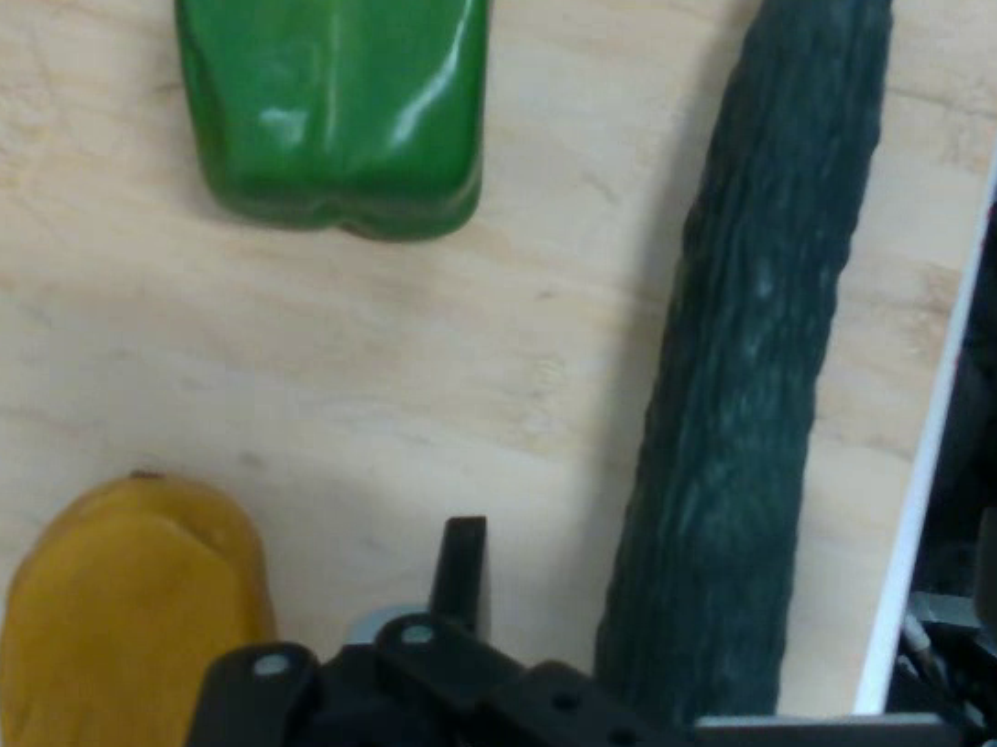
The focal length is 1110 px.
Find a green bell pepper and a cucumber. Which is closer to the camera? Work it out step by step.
Green bell pepper: pixel (334, 99), depth ≈ 20.3 cm
Cucumber: pixel (750, 383), depth ≈ 22.6 cm
Compare the depths: 20.3 < 22.6
Closer: green bell pepper
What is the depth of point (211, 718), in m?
0.117
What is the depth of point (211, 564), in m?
0.198
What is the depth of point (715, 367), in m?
0.228
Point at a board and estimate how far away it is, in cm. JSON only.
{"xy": [328, 383], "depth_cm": 25.2}
